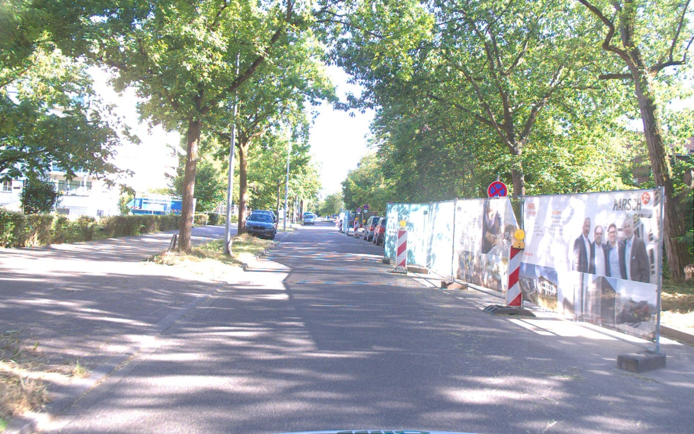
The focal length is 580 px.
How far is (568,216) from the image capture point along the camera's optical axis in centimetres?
874

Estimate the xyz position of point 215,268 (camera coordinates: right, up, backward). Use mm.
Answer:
(-3383, -1286, -14406)

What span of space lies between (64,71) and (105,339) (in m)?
21.5

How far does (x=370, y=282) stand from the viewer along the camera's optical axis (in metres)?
13.7

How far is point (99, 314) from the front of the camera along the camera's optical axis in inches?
317

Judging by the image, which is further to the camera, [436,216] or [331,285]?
[436,216]

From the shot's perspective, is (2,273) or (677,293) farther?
(677,293)

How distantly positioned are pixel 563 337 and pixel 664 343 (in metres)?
1.42

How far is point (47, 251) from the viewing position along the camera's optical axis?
1614 cm

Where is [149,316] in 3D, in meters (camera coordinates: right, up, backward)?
(-2.92, -1.41, -8.39)

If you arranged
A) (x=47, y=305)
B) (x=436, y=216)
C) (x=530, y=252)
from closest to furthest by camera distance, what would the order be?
(x=47, y=305) → (x=530, y=252) → (x=436, y=216)

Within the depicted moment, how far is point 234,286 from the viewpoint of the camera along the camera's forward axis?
41.0 ft

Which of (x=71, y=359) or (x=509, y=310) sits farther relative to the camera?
(x=509, y=310)

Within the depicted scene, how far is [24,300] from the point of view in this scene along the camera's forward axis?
8.54 metres

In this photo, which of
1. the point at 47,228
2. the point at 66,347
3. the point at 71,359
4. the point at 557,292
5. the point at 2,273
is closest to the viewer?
the point at 71,359

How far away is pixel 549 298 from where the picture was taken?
9198 mm

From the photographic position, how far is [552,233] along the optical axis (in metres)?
9.14

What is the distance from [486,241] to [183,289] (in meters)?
6.03

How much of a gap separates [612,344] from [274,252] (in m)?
17.2

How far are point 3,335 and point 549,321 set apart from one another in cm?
765

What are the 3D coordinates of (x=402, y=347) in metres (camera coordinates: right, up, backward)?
(0.60, -1.54, -7.04)

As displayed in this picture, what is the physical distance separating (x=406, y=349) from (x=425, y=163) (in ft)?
91.9

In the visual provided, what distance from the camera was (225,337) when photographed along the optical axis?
7.37 m
